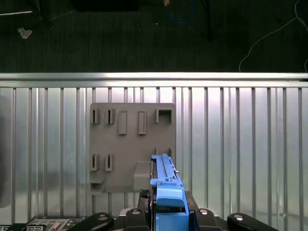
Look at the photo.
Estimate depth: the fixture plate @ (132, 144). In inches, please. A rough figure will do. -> 18 in
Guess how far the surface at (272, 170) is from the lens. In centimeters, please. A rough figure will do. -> 48 cm
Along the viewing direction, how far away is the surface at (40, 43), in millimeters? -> 1299 mm
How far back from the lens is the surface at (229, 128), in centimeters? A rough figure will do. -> 47 cm
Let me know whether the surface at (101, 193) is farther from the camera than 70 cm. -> nope
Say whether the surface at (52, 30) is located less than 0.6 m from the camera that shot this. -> nope
